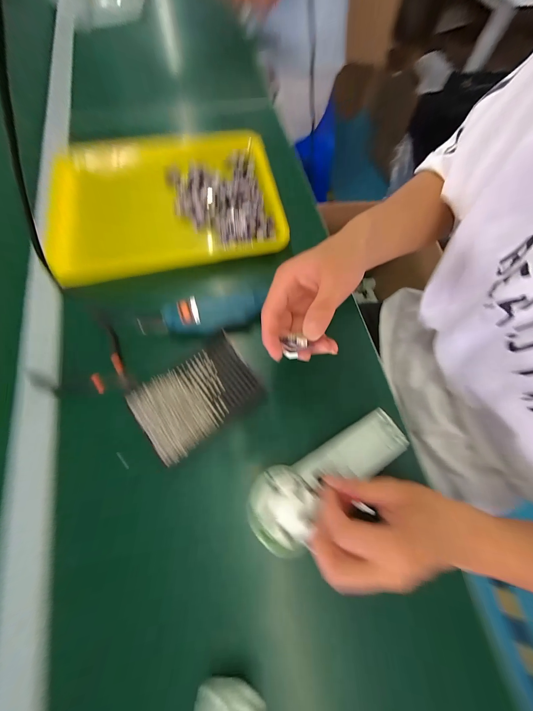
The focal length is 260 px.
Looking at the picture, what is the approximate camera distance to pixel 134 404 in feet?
0.947

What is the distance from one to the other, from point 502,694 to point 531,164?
155.1 centimetres

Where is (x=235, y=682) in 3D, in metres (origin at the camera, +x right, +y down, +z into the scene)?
(-0.024, 0.263, 0.216)

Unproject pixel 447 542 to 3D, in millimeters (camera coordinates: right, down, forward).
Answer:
(153, 157, 220)

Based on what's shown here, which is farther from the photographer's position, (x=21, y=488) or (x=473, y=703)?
(x=473, y=703)

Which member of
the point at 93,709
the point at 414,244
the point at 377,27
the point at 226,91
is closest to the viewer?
the point at 93,709

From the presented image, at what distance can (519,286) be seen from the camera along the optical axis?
22.2 cm

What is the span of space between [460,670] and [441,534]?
130.8 centimetres

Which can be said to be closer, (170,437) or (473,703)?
(170,437)

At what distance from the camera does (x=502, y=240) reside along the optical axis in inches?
9.78

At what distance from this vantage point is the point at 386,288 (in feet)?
1.925

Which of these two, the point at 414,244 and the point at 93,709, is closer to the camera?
the point at 93,709

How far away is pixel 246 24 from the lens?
0.658 m

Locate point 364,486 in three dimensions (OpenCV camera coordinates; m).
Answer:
(0.093, 0.123, 0.247)

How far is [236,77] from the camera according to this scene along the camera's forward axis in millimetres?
738

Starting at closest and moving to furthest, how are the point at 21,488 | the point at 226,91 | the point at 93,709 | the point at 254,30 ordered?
the point at 93,709
the point at 21,488
the point at 254,30
the point at 226,91

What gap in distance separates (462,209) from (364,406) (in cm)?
28.0

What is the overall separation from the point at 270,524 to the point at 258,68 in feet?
3.612

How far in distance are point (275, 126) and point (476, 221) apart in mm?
477

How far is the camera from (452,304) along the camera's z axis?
0.309 meters

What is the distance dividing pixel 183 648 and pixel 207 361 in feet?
0.941

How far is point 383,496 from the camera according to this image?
0.238 metres

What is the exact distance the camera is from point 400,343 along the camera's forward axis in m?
0.434
